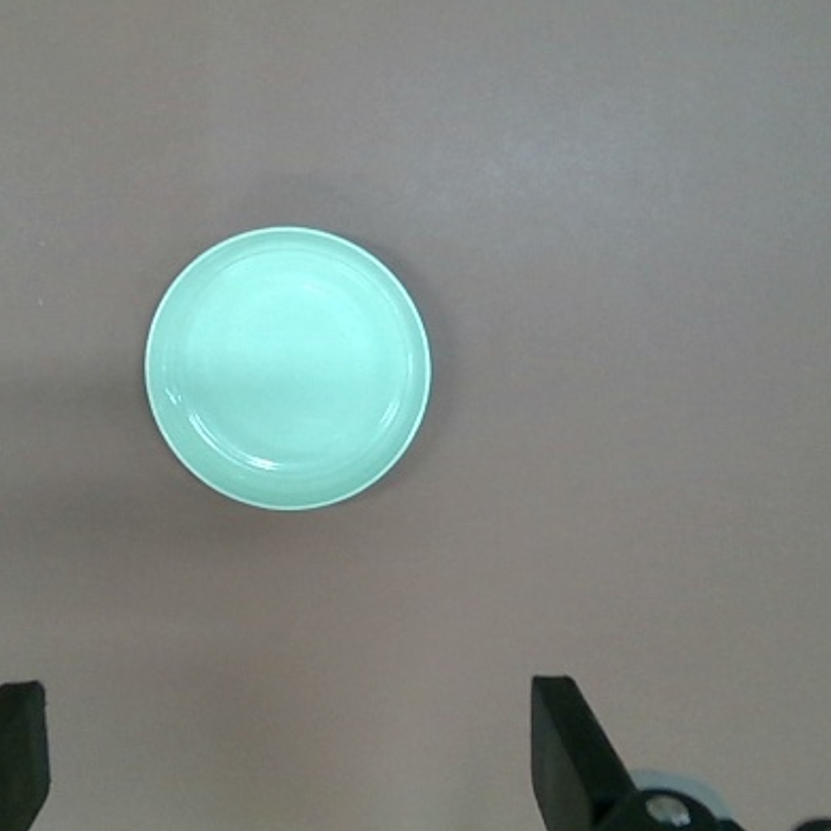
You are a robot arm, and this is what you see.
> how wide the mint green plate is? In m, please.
Best guess: 0.200 meters.
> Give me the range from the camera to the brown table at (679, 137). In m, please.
Maybe 0.559 meters.
